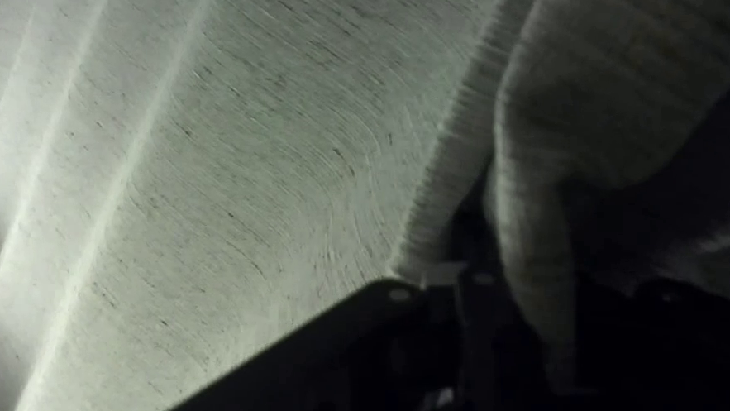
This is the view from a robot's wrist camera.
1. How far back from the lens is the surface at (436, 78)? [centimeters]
It's 39.1 cm away.
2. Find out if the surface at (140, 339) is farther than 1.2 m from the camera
No.
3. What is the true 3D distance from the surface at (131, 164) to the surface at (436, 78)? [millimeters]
About 327 mm.
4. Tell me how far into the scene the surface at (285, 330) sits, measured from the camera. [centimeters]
Maybe 47.2 cm.
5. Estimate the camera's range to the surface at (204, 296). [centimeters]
Estimated at 53.4 cm.
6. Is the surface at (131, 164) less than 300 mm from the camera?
No.
